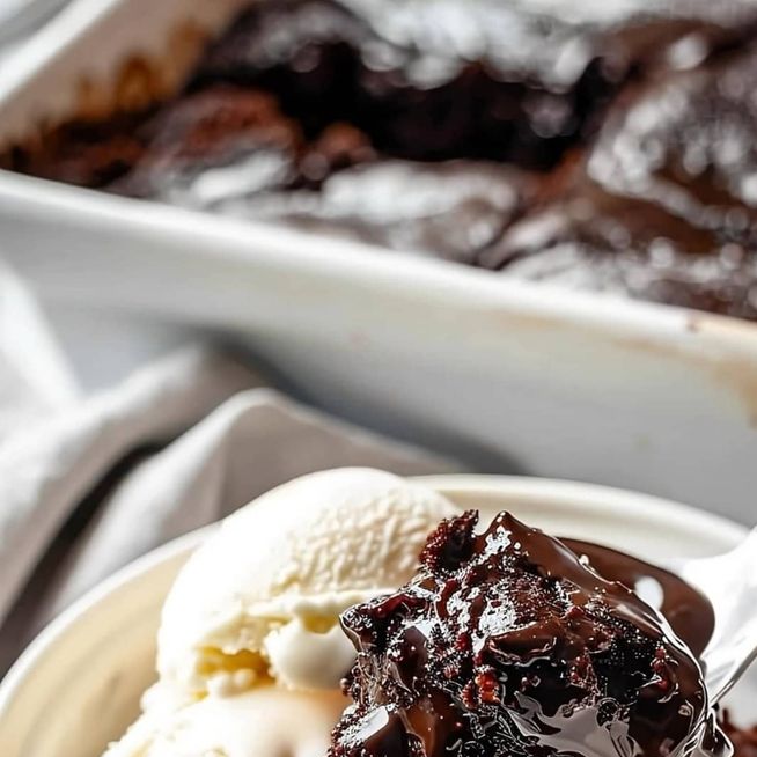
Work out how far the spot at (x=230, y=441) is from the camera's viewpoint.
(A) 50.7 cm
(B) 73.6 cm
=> A
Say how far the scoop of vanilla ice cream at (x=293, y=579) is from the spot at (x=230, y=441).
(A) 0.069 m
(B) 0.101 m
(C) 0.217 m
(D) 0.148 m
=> B
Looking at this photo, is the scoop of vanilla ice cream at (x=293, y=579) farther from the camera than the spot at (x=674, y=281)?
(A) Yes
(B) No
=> B
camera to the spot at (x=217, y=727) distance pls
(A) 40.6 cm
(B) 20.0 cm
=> A
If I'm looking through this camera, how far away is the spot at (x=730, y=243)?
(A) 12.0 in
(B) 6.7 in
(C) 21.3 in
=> C
